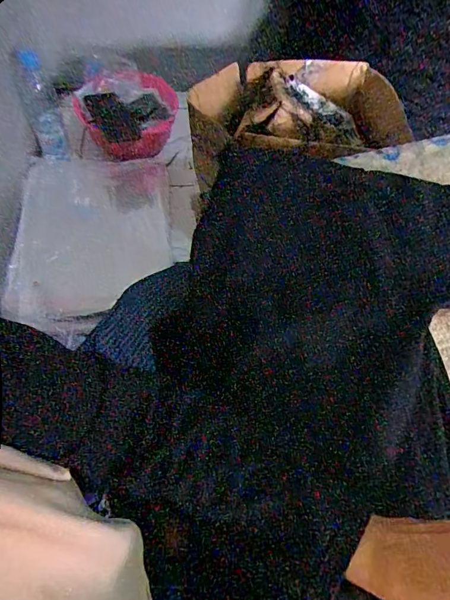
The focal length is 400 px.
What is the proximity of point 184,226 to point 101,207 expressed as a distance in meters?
0.200

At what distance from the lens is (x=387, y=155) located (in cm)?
52.8

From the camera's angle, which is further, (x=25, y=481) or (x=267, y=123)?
(x=267, y=123)

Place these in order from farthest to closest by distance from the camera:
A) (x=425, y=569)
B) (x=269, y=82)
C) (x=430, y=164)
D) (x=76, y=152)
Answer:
(x=76, y=152) > (x=269, y=82) > (x=430, y=164) > (x=425, y=569)

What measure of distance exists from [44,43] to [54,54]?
0.082ft

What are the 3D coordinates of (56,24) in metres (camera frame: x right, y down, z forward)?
(-0.258, -0.420, 0.610)

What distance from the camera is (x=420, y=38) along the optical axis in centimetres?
63.3

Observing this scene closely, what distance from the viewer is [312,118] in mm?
689

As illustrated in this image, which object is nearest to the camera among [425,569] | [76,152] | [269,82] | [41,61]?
[425,569]

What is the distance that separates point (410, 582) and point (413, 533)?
0.100 feet

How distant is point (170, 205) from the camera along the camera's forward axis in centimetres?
86.5

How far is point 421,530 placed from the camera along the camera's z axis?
288mm

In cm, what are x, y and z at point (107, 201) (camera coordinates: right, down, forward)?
(-26.5, -22.1, 89.7)

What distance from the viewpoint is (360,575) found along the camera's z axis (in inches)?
11.41

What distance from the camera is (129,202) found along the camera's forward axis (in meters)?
0.886

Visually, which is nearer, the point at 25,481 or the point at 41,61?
the point at 25,481

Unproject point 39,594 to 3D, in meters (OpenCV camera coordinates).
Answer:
(-0.123, 0.195, 0.264)

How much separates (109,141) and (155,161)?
100mm

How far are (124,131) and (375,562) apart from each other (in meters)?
0.796

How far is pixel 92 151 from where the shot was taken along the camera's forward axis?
0.846 meters

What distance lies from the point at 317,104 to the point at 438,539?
2.142 ft

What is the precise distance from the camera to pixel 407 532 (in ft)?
0.945

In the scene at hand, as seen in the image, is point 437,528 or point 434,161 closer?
point 437,528
